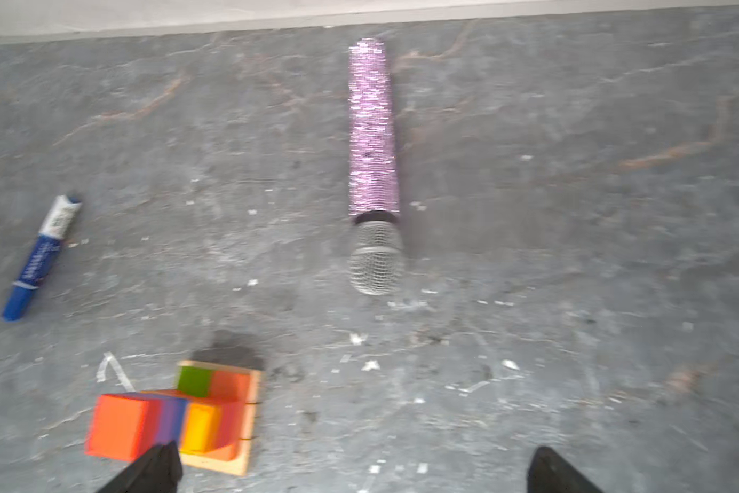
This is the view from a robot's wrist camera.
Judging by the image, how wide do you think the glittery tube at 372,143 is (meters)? 0.038
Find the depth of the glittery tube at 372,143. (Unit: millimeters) 317
